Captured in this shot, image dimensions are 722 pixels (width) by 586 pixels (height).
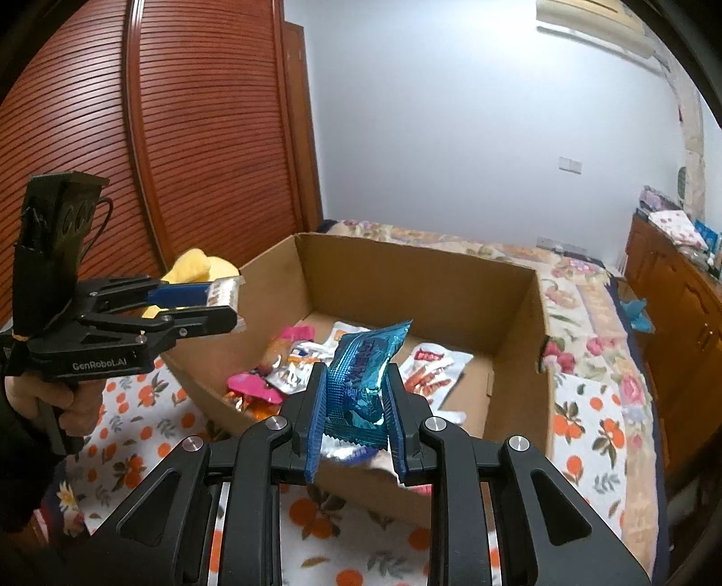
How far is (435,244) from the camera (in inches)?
48.35

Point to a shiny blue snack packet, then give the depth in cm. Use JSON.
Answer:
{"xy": [366, 365], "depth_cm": 11.4}

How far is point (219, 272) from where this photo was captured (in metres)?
0.701

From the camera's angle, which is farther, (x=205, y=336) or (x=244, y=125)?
(x=244, y=125)

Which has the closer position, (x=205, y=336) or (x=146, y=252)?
(x=205, y=336)

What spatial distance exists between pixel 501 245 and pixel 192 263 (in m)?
1.258

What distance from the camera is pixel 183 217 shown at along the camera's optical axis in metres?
0.753

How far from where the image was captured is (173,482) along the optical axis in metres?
0.049

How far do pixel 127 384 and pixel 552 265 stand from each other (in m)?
1.432

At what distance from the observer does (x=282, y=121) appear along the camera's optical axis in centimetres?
101.3

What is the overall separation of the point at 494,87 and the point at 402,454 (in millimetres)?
1999

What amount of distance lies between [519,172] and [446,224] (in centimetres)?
68.7

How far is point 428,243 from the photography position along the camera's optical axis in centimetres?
123.2

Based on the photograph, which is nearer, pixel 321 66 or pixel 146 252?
pixel 146 252

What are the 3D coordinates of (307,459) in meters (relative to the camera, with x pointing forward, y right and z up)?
(0.067, -0.013, -0.045)

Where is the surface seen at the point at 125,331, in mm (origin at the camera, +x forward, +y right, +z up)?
(118, -130, -19)

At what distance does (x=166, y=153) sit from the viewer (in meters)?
0.625

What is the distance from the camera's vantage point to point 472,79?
123.8 centimetres
